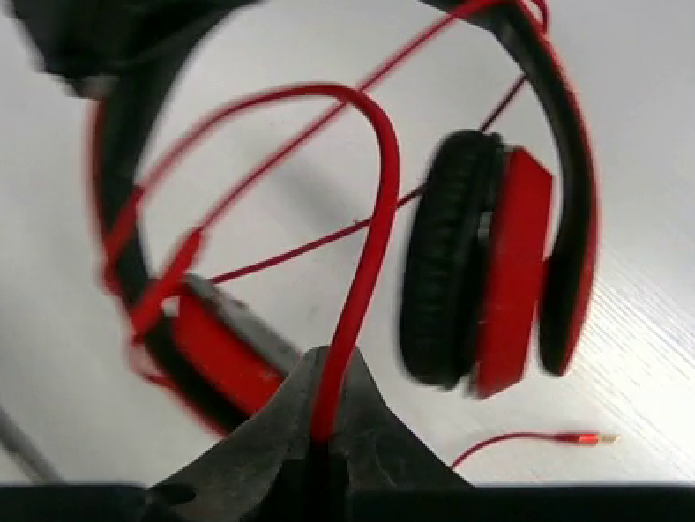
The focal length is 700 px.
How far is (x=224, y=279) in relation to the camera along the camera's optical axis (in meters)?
0.458

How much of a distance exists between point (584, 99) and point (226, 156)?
241mm

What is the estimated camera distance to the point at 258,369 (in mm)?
212

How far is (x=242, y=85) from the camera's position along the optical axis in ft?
1.601

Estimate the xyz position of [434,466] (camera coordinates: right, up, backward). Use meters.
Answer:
(0.010, -0.025, -0.083)

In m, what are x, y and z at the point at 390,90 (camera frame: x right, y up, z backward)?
(0.029, 0.115, -0.473)

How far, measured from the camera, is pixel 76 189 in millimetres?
487

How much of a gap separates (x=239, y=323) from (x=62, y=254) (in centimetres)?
29.9

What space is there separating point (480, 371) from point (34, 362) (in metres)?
0.350

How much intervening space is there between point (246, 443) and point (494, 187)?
0.149 meters

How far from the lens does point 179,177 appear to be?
0.480 meters

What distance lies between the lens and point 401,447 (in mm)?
89

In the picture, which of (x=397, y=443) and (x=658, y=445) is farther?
(x=658, y=445)

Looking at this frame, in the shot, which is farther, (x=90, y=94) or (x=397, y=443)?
(x=90, y=94)

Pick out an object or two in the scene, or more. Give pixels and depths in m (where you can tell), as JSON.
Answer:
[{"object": "earcups", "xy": [507, 265], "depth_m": 0.212}, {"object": "plug", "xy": [584, 441], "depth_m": 0.407}, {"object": "thin red cable", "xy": [376, 251]}, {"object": "headband", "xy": [521, 9], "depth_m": 0.227}]

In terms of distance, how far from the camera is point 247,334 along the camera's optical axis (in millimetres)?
222

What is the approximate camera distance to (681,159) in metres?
0.437

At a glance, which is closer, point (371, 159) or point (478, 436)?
point (478, 436)
